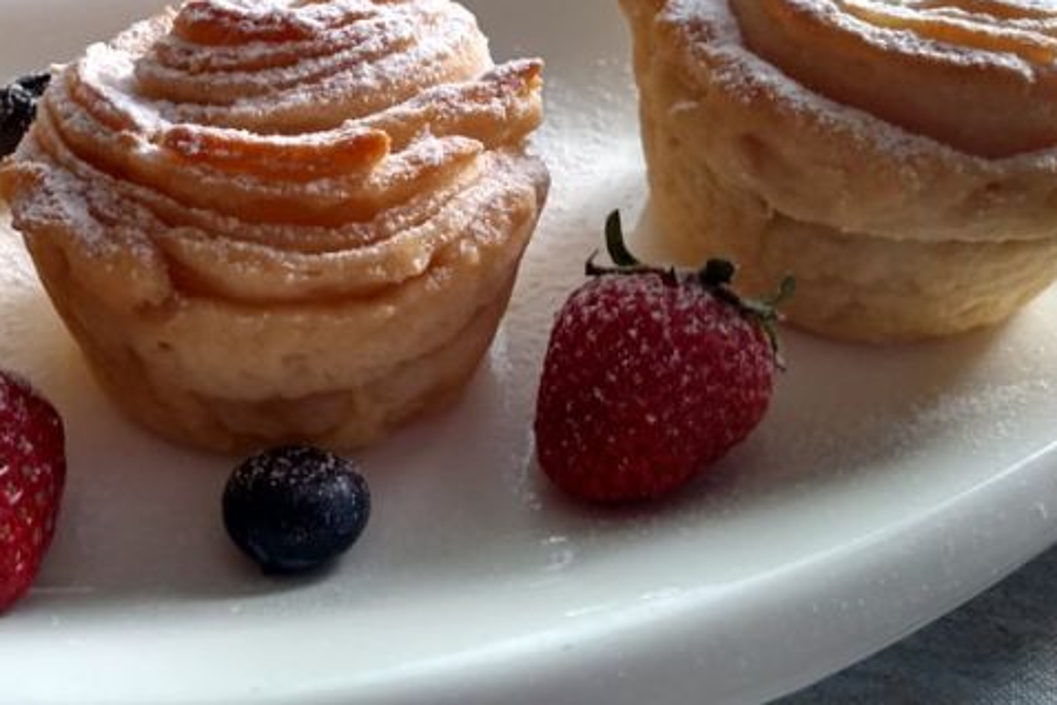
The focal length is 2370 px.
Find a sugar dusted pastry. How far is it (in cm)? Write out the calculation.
Location: (284, 209)
Edges: (40, 276), (532, 129)
Size in pixels = √((532 − 40)² + (276 − 129)²) = 513 px
Physical size ≈ 6.5 cm
Depth = focal length × physical size / size in pixels = 2370 × 6.5 / 513 = 30.0 cm
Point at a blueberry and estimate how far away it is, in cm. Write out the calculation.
Location: (295, 508)
Edges: (222, 515), (366, 499)
Size in pixels = √((366 − 222)² + (515 − 499)²) = 145 px
Physical size ≈ 1.7 cm
Depth = focal length × physical size / size in pixels = 2370 × 1.7 / 145 = 27.8 cm
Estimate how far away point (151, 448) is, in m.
0.310
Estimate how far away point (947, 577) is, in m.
0.271
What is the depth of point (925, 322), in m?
0.318
